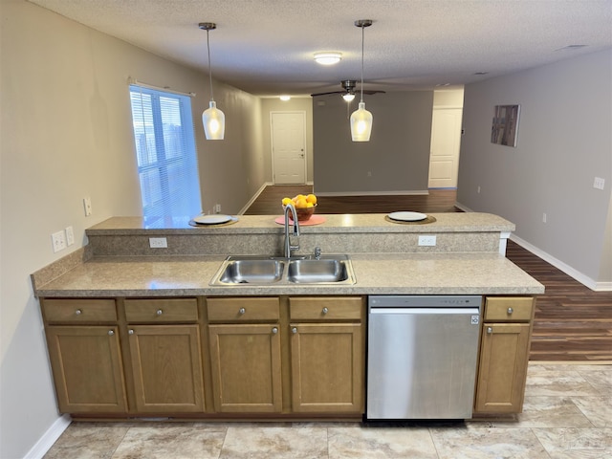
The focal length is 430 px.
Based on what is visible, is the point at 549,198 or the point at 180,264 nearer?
the point at 180,264

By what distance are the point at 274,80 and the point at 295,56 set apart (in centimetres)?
224

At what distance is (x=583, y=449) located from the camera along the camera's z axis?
7.27 ft

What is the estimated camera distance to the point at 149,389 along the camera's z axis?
93.3 inches

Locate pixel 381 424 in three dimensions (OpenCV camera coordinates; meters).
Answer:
(0.42, 1.08, 2.42)

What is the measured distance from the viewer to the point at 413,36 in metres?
3.10

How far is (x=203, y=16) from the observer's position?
2426mm

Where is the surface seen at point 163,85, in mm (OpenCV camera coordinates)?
(-1277, -1285, 3885)

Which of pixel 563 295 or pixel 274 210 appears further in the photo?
pixel 274 210

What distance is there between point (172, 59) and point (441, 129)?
303 inches

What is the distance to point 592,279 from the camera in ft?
13.8

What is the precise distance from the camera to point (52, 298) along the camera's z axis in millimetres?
2236

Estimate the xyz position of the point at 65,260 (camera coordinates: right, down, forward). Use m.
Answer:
(-1.35, 0.17, 2.45)

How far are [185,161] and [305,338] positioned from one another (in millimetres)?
3007

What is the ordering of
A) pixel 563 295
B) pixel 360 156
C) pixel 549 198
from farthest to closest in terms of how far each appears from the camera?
pixel 360 156 > pixel 549 198 > pixel 563 295

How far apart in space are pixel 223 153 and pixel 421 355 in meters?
4.77

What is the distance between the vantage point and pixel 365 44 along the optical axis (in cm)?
341

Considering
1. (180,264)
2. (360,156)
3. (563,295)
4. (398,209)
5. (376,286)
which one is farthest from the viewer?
(360,156)

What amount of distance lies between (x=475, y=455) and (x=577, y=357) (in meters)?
1.43

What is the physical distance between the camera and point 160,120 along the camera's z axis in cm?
394

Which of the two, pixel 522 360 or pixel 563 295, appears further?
pixel 563 295

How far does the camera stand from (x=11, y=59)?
6.56 feet

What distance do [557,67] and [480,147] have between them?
241 cm
